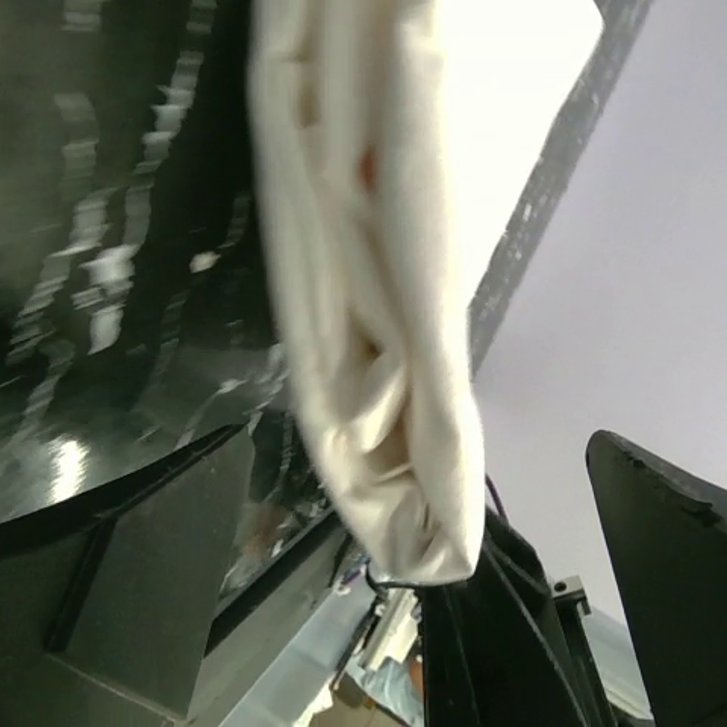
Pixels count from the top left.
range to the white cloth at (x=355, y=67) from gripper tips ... 3.5 in
